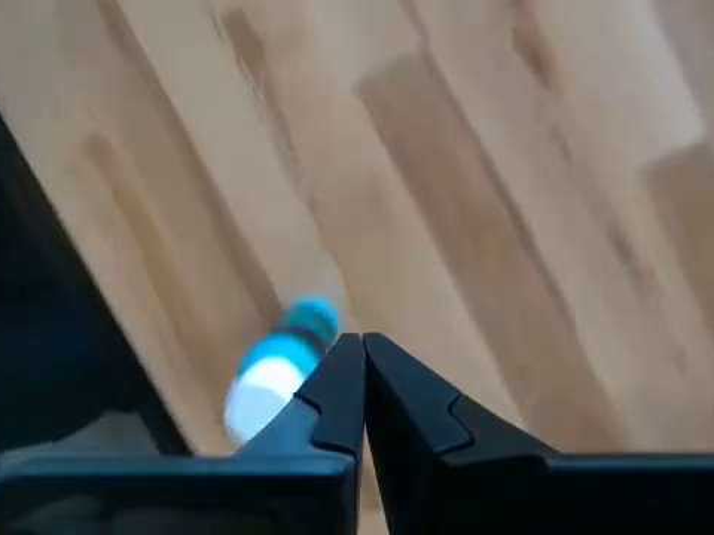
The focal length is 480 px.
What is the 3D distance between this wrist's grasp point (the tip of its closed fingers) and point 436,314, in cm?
15.1

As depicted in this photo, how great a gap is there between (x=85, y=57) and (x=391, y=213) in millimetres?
186

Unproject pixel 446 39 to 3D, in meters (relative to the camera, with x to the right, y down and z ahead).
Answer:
(0.042, -0.109, 0.232)

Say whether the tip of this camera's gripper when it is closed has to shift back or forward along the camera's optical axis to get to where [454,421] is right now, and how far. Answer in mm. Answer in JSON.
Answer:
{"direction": "back", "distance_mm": 43}

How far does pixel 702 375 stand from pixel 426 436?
0.247 m

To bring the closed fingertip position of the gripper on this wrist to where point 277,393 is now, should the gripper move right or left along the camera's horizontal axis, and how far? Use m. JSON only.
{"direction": "left", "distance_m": 0.031}

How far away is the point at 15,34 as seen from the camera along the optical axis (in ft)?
0.822

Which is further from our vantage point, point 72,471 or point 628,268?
point 628,268

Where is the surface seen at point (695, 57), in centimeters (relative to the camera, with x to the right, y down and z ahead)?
(15.0, -9.4, 22.3)

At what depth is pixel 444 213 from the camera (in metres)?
0.246

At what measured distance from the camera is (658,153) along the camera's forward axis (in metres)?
0.232

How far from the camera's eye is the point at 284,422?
65mm

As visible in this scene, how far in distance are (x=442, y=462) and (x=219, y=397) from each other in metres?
0.244

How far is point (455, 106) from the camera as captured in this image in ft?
0.776

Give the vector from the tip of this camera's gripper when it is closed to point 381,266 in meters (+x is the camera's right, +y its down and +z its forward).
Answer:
(0.010, -0.019, 0.145)

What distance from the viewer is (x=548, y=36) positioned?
227mm

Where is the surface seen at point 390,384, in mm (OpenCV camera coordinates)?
(5, 19, 79)

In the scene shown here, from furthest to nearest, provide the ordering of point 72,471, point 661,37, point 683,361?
point 683,361, point 661,37, point 72,471

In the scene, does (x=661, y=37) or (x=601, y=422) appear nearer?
(x=661, y=37)

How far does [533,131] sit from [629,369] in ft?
0.422

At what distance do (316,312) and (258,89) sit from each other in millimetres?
119

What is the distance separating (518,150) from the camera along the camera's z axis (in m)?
0.238

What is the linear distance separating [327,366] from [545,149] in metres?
0.193

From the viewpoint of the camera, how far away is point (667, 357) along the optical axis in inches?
9.74

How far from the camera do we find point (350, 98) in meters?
0.240

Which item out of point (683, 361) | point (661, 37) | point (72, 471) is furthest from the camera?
point (683, 361)
